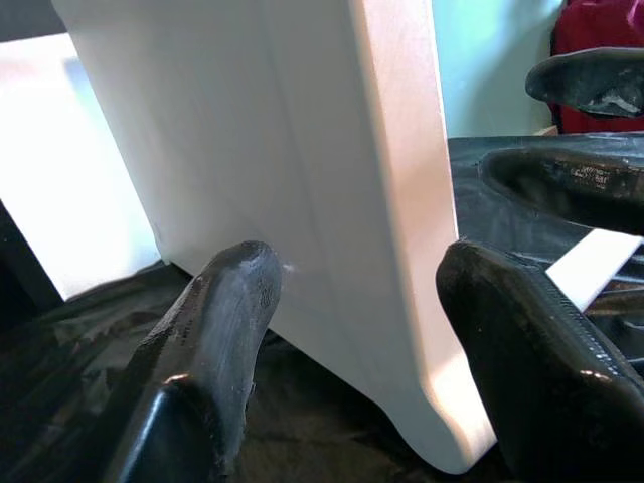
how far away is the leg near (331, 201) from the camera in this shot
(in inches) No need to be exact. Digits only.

7

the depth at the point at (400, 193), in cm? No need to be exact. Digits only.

16

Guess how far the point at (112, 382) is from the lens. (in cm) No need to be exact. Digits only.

35

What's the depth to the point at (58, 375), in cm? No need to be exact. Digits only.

38

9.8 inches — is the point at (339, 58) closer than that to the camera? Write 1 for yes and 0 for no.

1

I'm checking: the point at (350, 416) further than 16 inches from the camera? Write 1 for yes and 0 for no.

0

